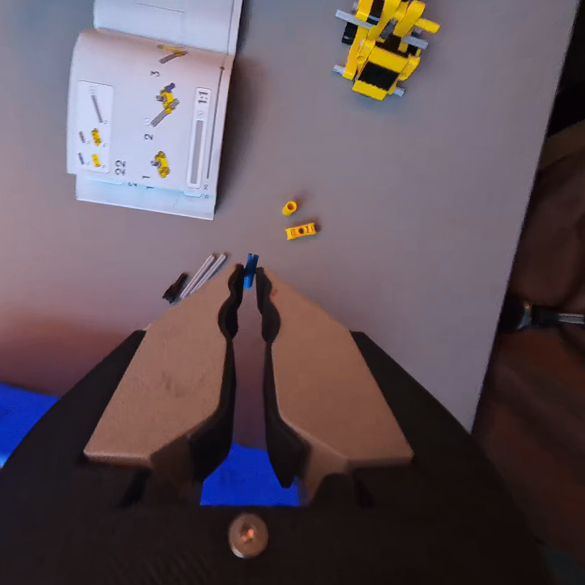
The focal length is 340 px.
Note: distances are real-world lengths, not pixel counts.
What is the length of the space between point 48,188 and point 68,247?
0.146 feet

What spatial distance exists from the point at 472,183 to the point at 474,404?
181 millimetres

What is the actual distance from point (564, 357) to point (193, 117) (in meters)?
0.32

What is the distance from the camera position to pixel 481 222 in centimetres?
29.7

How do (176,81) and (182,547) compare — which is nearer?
(182,547)

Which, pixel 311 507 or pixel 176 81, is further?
pixel 176 81

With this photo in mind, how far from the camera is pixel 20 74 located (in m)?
0.22

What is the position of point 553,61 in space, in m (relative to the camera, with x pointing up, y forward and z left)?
(0.185, 0.304, -0.205)

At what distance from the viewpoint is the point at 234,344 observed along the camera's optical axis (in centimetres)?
26.0

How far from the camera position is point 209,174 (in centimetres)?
23.1

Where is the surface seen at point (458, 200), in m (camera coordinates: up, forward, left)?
(0.074, 0.292, -0.129)

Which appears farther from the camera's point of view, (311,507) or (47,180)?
(47,180)

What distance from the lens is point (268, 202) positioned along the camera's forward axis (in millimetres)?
260

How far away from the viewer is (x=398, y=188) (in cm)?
28.1

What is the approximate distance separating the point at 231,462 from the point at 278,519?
19.0 centimetres

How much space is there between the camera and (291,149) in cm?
26.2

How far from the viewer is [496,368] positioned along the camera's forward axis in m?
0.31

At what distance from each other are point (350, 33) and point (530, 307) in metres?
0.26

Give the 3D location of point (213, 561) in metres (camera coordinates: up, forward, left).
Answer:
(-0.038, 0.045, 0.011)

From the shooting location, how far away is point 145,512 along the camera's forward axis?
1.93 inches

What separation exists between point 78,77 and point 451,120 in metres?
0.27
